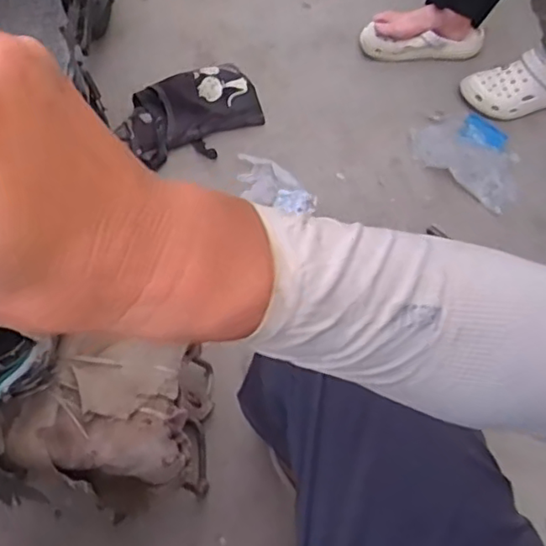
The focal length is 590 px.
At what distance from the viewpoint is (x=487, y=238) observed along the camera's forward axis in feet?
3.58

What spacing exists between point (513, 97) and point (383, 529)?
92.2cm

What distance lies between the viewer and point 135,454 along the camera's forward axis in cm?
67.6

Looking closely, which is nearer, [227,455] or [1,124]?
[1,124]

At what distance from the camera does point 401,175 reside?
3.607 ft

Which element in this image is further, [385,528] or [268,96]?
[268,96]

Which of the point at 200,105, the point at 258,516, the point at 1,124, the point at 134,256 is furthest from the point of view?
the point at 200,105

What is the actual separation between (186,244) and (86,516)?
0.79 metres

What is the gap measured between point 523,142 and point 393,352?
1006 mm

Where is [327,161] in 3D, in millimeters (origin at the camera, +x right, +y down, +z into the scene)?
(103, -216, 1119)

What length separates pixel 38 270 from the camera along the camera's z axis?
0.17m

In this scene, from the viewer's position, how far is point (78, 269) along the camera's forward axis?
0.18m

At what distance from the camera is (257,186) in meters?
1.11

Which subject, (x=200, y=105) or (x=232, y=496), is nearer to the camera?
(x=232, y=496)

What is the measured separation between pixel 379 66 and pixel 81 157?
1144 mm

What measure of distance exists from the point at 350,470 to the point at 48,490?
582mm

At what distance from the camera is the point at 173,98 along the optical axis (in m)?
1.11

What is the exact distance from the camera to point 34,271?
17.0 cm

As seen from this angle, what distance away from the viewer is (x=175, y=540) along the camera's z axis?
85.9 centimetres

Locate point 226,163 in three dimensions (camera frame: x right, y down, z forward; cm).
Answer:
(-9.1, -21.6, 112.4)

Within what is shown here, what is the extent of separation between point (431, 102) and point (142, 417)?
2.787ft

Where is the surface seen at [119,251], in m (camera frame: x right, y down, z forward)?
(-0.049, -0.007, 0.185)

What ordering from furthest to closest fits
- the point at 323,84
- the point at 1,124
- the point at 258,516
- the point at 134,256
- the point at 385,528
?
1. the point at 323,84
2. the point at 258,516
3. the point at 385,528
4. the point at 134,256
5. the point at 1,124
